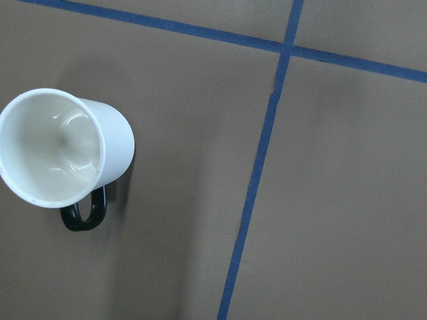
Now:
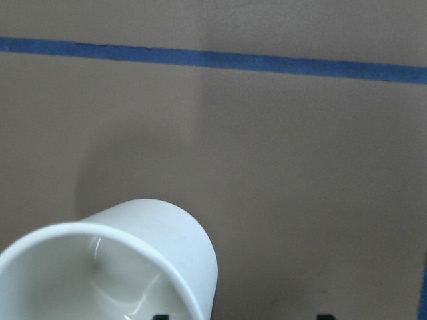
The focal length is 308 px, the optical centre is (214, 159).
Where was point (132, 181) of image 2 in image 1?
[89, 91]
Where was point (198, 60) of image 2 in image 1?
[135, 19]
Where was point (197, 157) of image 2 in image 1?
[130, 80]
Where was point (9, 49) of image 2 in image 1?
out of view
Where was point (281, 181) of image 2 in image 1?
[178, 100]
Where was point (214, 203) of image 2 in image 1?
[138, 110]
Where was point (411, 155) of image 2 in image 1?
[254, 91]
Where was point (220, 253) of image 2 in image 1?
[139, 140]
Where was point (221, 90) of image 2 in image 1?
[148, 40]
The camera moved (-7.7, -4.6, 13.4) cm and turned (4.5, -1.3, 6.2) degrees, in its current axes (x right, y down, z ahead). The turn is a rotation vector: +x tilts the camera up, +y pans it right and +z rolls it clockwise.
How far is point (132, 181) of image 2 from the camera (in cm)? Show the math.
In image 1: (89, 91)
Lens distortion: small
Without the rotation = (89, 91) rotated by (-4.5, 1.3, -6.2) degrees = (93, 130)
Disparity in y = 130 - 181 = -51 px
Pixels from centre = 130 - 159 = -29 px
Depth = (focal length · move down - pixels from centre · move ahead) / disparity = (308 · (-4.6) - (-29) · 13.4) / (-51) = (-1416.8 - (-388.6)) / (-51) = -1028.2 / (-51) = 20.2 cm
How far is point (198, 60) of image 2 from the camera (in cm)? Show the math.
In image 1: (135, 19)
Lens distortion: small
Without the rotation = (135, 19) rotated by (-4.5, 1.3, -6.2) degrees = (132, 56)
Disparity in x = 132 - 198 = -66 px
Pixels from centre = 132 - 214 = -82 px
Depth = (focal length · move right - pixels from centre · move ahead) / disparity = (308 · (-7.7) - (-82) · 13.4) / (-66) = (-2371.6 - (-1098.8)) / (-66) = -1272.8 / (-66) = 19.3 cm
